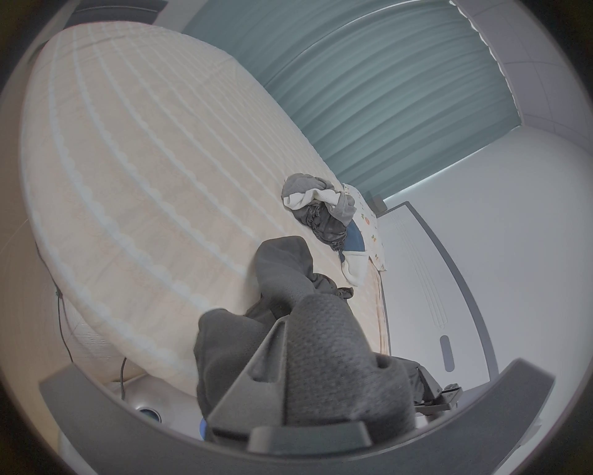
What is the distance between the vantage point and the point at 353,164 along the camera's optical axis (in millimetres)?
1523

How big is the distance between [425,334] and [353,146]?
1.599m

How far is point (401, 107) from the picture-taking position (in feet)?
3.438

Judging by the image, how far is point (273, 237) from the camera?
1.126ft

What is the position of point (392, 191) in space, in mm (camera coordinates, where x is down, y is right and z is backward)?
(-499, 1080, -1576)

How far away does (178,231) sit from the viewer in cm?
18.8

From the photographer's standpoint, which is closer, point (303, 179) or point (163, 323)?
point (163, 323)

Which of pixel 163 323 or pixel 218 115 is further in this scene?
pixel 218 115

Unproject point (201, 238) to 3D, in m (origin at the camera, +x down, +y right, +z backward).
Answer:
(0.002, -0.137, -0.213)

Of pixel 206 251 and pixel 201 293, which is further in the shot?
pixel 206 251

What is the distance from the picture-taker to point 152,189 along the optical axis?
0.568 ft

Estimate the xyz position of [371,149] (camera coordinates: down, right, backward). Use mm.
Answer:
(-864, 756, -1383)

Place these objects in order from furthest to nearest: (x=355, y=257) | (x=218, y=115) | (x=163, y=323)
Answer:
(x=355, y=257), (x=218, y=115), (x=163, y=323)

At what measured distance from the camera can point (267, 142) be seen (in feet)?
1.747

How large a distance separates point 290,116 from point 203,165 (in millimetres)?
1526

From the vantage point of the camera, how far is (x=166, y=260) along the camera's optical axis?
16.2 cm

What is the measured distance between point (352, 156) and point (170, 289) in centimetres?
174.1

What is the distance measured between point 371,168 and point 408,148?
443mm

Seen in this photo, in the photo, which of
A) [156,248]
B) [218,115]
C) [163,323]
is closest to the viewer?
[163,323]

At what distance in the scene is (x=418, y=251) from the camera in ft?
2.756

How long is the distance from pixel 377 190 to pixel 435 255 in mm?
1089

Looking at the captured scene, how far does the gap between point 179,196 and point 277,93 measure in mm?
1691

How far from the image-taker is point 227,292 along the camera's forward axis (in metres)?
0.211
